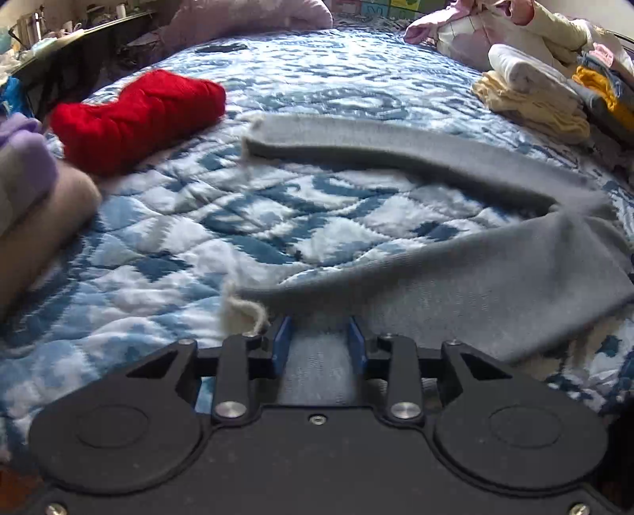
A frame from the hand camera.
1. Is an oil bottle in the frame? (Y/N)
N
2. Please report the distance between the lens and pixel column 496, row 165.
around 265 millimetres
